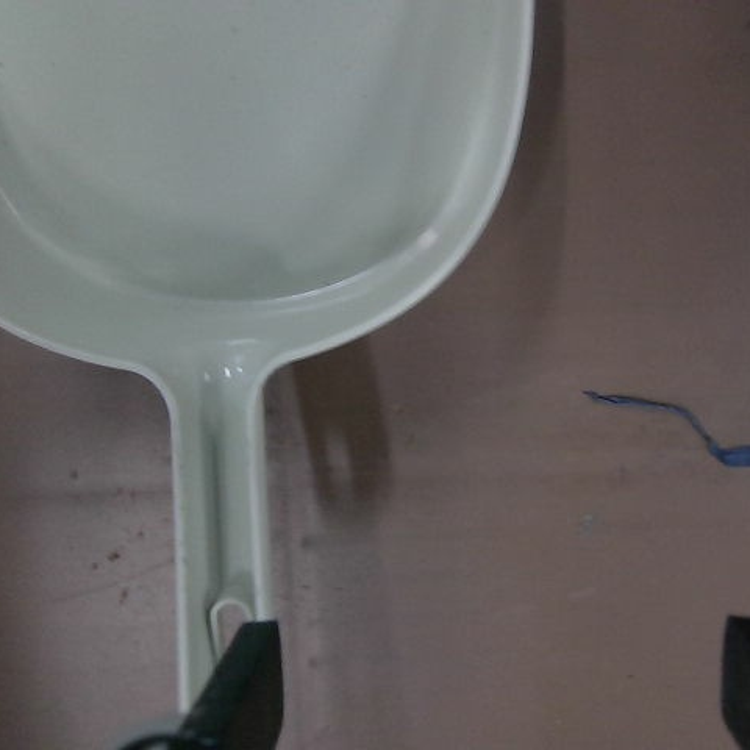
Compute the distance along the gripper's forward axis from the finger tips to the white dustpan.
[A] 0.438 m [B] 0.302 m [C] 0.209 m [D] 0.144 m
Answer:
[D]
I want to point straight at the white dustpan. In my camera view, up or down?
[A] down [B] up
Answer:
[B]
gripper has to go left to reach the white dustpan?
[A] No [B] Yes
Answer:
[B]
